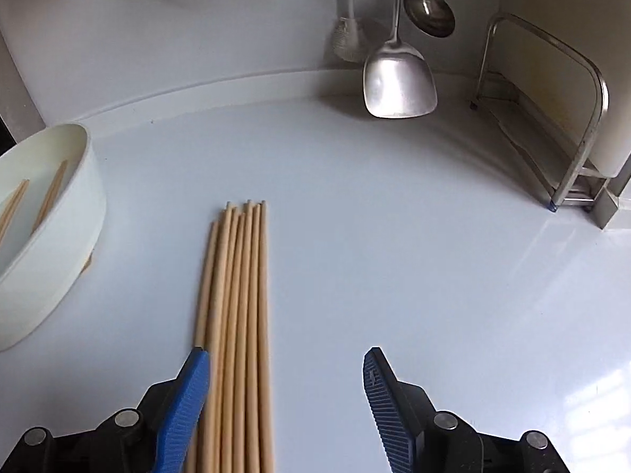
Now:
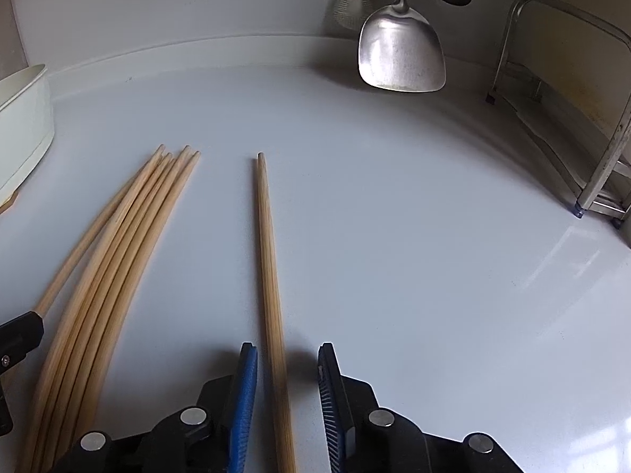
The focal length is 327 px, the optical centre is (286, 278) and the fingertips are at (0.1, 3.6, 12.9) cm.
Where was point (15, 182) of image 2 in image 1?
[91, 243]
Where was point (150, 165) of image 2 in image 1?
[228, 222]
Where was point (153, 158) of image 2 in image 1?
[227, 215]
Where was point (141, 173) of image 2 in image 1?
[223, 230]
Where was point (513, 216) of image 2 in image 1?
[500, 223]
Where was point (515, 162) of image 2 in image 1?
[498, 171]
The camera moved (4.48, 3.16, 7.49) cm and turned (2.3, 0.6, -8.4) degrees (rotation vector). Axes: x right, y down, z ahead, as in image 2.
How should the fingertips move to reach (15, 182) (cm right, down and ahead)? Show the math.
Same point in image 1: (91, 243)
Lens distortion: too large to triangulate
Estimated depth ≈ 19.0 cm
Right of the camera ≈ -22.3 cm
Down from the camera ≈ -7.9 cm
From the fingertips = (right, down, depth) - fingertips = (-22.3, -7.9, 19.0) - (0.1, 3.6, 12.9) = (-22.4, -11.5, 6.1) cm
If I closed now, would that point be between the fingertips? no
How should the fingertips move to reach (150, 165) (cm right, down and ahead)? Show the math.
Same point in image 1: (228, 222)
Lens distortion: too large to triangulate
Estimated depth ≈ 20.0 cm
Right of the camera ≈ -9.3 cm
Down from the camera ≈ -7.7 cm
From the fingertips = (right, down, depth) - fingertips = (-9.3, -7.7, 20.0) - (0.1, 3.6, 12.9) = (-9.4, -11.3, 7.1) cm
If I closed now, would that point be between the fingertips? no
